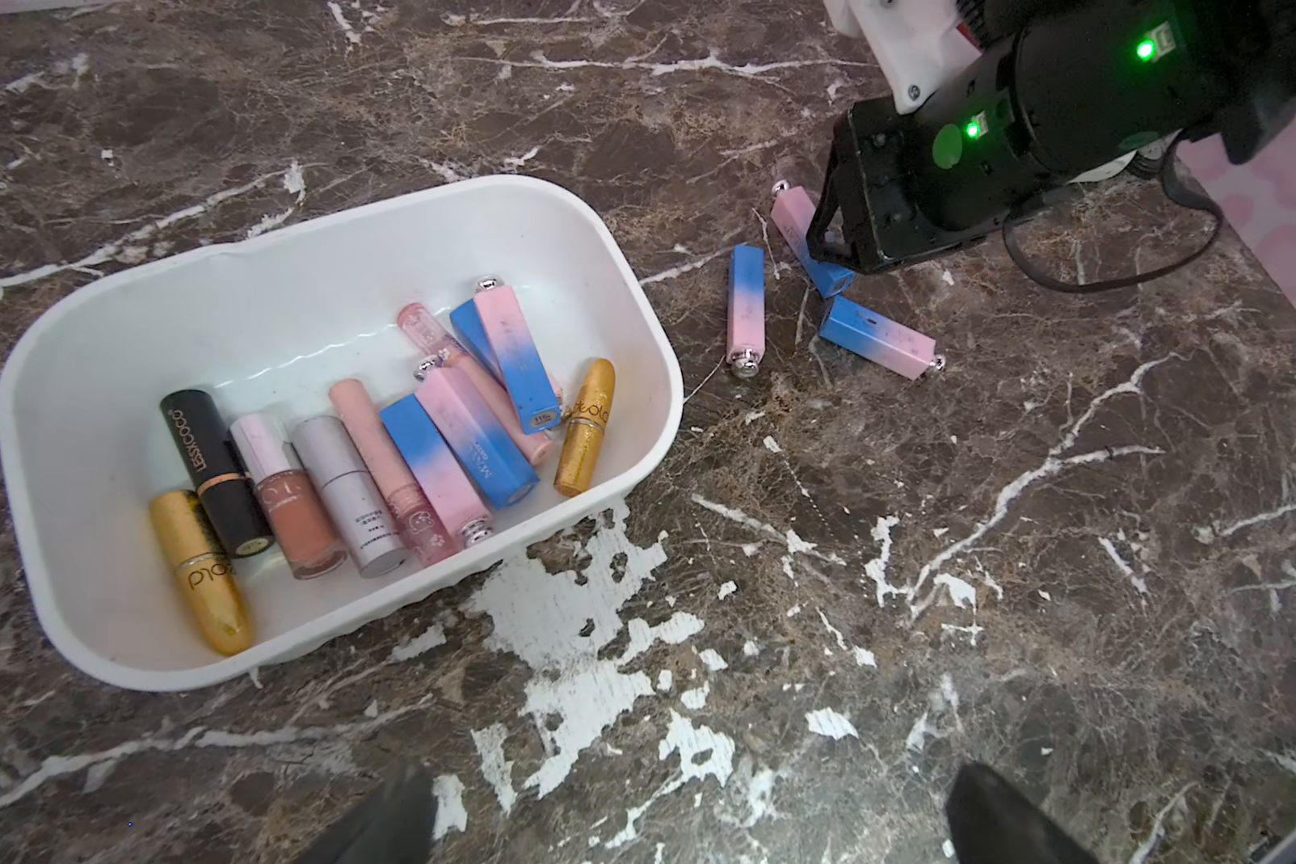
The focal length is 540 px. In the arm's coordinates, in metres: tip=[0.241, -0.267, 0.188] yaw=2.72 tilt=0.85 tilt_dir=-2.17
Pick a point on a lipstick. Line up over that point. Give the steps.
Lipstick: at (190, 412)
Going straight down, the gripper lands at: (624, 736)
Offset right in the image ~ -0.207 m
Offset up in the image ~ 0.133 m
Image right, in the arm's axes = (cos(yaw), sin(yaw)) = (cos(2.72), sin(2.72)) = (-0.912, 0.409)
Image up, in the arm's axes = (-sin(yaw), cos(yaw)) = (-0.409, -0.912)
Move = offset right * image right + offset up * image up = -0.207 * (-0.912, 0.409) + 0.133 * (-0.409, -0.912) = (0.134, -0.206) m
Goal = tip + move = (0.241, -0.267) + (0.134, -0.206) = (0.375, -0.473) m
Length of the move = sqrt(0.134**2 + (-0.206)**2) = 0.246 m
Already lined up (within 0.02 m)? 0.246 >= 0.02, so no
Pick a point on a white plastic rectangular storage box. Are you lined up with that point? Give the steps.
White plastic rectangular storage box: at (266, 318)
Going straight down, the gripper lands at: (624, 736)
Offset right in the image ~ -0.182 m
Offset up in the image ~ 0.178 m
Image right, in the arm's axes = (cos(yaw), sin(yaw)) = (cos(2.72), sin(2.72)) = (-0.912, 0.409)
Image up, in the arm's axes = (-sin(yaw), cos(yaw)) = (-0.409, -0.912)
Move = offset right * image right + offset up * image up = -0.182 * (-0.912, 0.409) + 0.178 * (-0.409, -0.912) = (0.093, -0.237) m
Goal = tip + move = (0.241, -0.267) + (0.093, -0.237) = (0.334, -0.504) m
Length of the move = sqrt(0.093**2 + (-0.237)**2) = 0.255 m
Lined up (within 0.02 m)? 0.255 >= 0.02, so no
